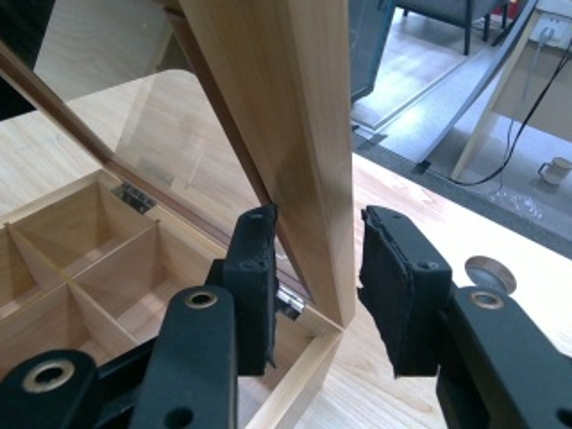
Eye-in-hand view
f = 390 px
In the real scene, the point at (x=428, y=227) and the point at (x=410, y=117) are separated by 70.3 inches, point to point.
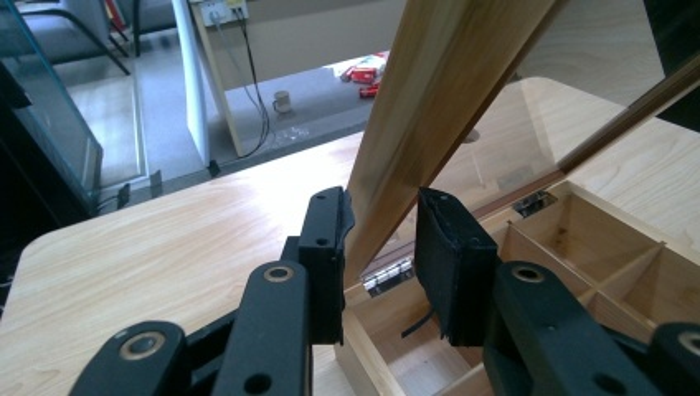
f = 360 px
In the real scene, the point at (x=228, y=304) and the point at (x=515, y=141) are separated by 11.0 inches, point to point.
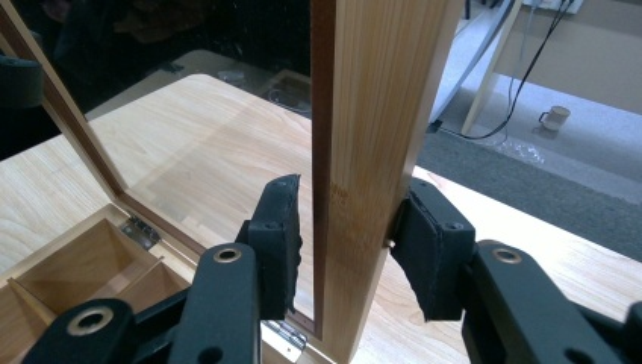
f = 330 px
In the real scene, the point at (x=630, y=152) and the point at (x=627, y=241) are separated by 24.9 inches, point to point.
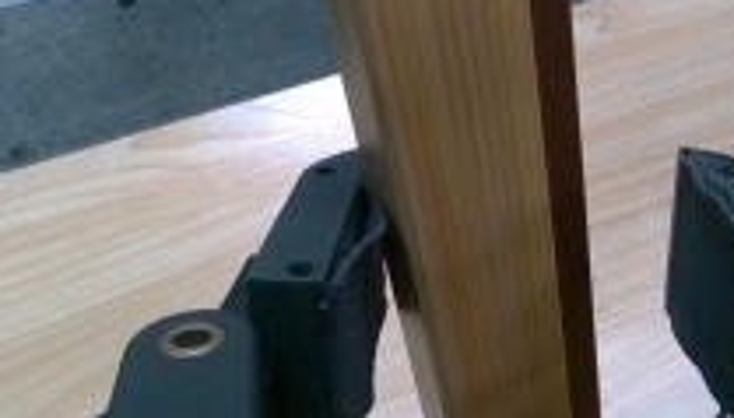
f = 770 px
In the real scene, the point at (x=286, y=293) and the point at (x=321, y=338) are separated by 0.2 inches, point to point.
